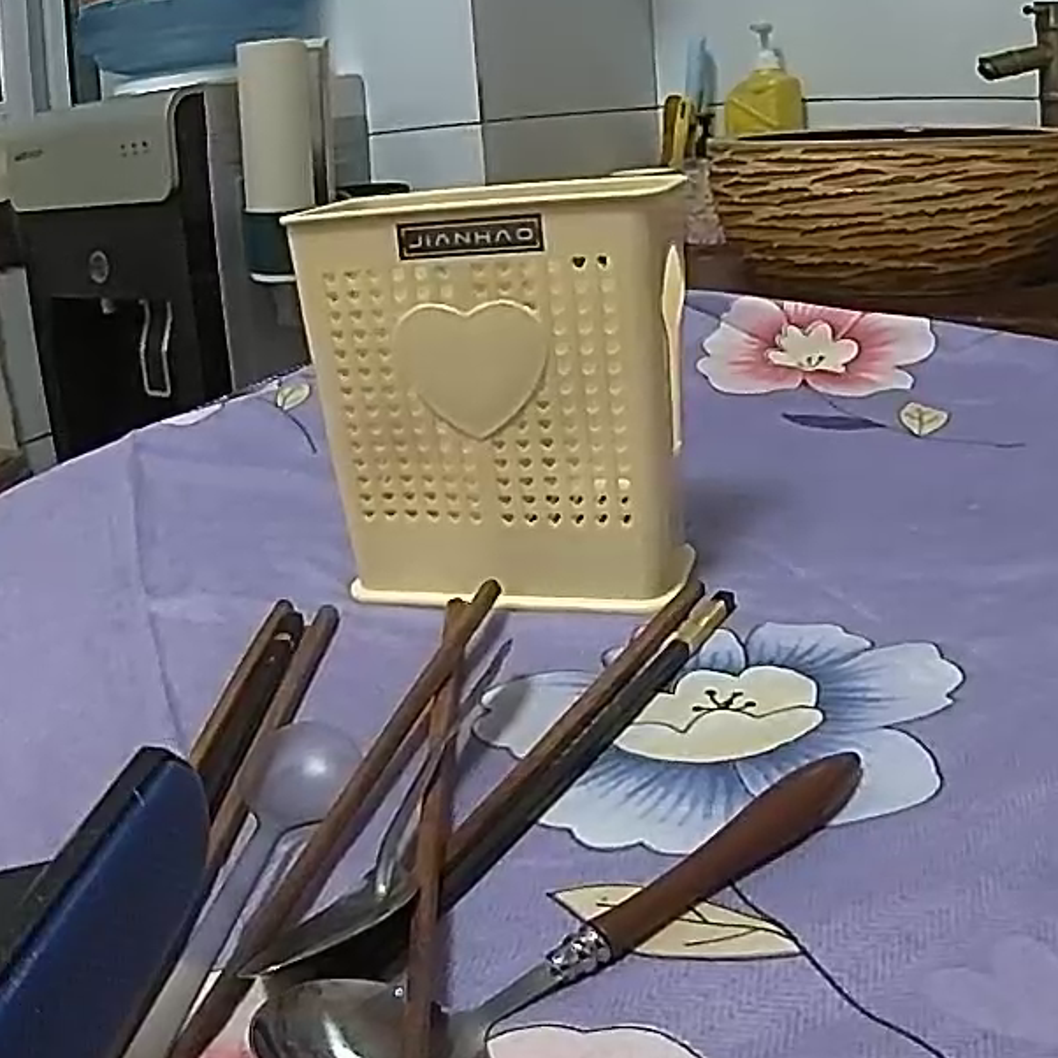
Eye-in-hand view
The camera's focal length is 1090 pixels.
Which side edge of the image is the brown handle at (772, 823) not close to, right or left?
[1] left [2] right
[1] left
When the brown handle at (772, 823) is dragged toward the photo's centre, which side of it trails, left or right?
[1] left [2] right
[2] right
